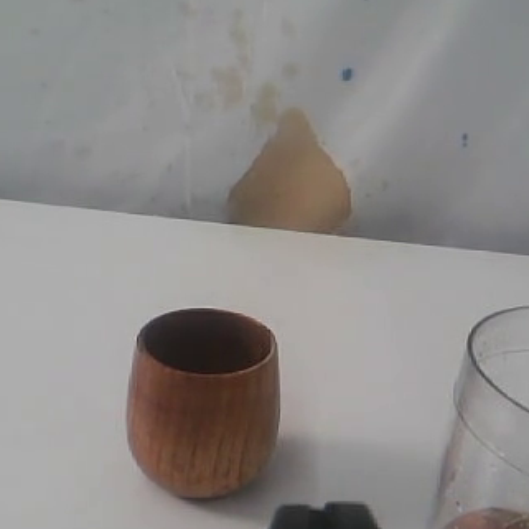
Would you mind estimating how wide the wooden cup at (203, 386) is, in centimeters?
I'd say 6.8 centimeters.
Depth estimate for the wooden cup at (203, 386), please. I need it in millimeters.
Close to 343 millimeters.
